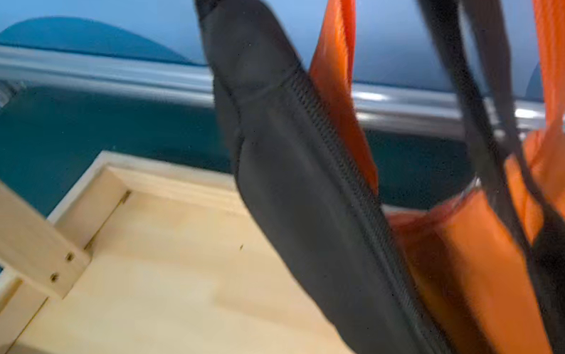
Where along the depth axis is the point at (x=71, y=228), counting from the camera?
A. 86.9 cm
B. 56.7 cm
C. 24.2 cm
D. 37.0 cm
B

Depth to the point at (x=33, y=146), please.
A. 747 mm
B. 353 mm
A

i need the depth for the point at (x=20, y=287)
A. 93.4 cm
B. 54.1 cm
B

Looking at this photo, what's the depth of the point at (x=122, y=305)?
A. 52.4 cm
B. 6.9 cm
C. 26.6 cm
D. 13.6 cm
A

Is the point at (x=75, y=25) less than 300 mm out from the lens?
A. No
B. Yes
A

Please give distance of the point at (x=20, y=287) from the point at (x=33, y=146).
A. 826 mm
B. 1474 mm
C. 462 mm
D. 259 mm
D

